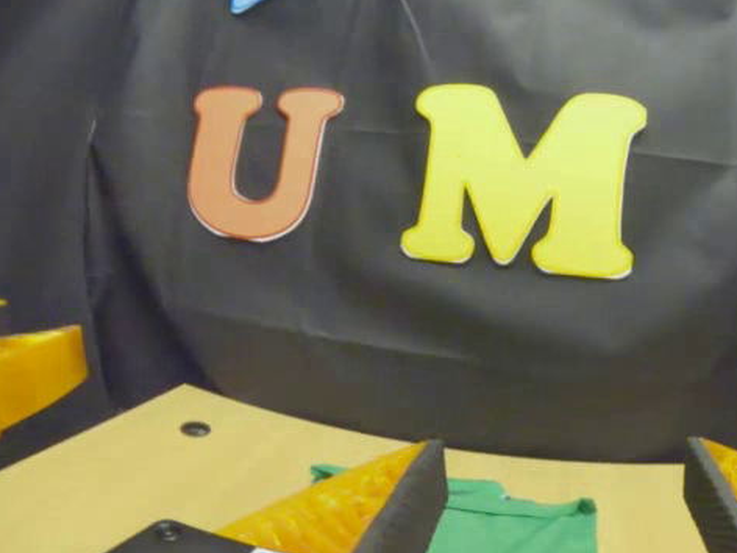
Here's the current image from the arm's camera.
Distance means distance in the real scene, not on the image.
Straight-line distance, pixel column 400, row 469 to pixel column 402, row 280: 25 inches.
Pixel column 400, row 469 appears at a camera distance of 5 inches.
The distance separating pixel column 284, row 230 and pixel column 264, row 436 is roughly 15 inches.
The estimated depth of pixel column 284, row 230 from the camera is 33 inches.
